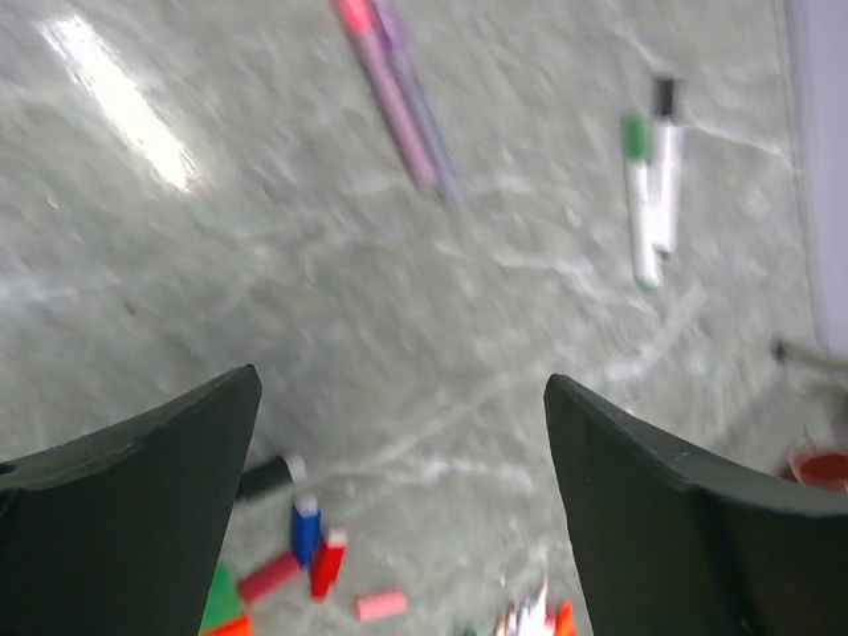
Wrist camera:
If the end effector travels 40 cm straight along where it's pointed, does it stop short of the green cap at (637,131)? Yes or no?

no

how much to nudge the hand left or right for the green cap at (637,131)
In cm, please. A rough figure will do.

right: 15 cm

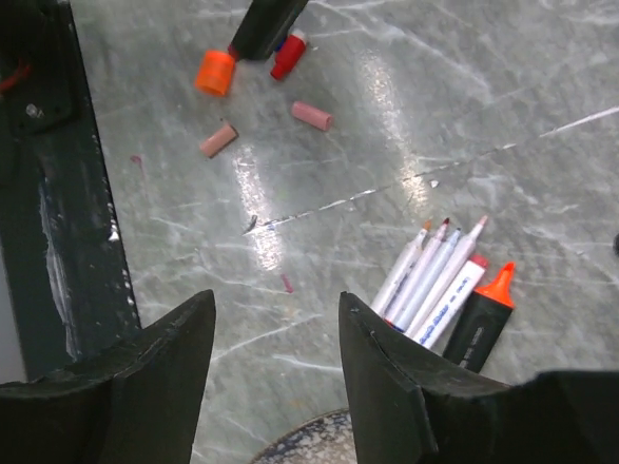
If the end effector travels 9 cm straight along where it's pointed, does it stop short of the pink cap at (306,113)? Yes or no?

yes

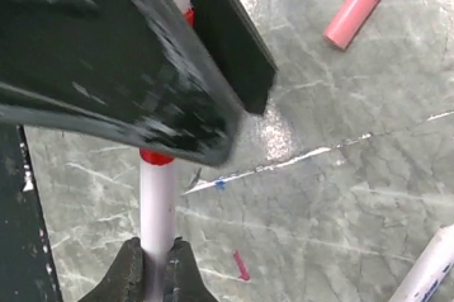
If the end effector travels 4 cm straight along where it's pointed, does it stop short of the marker at (410,300)? Yes or no?

no

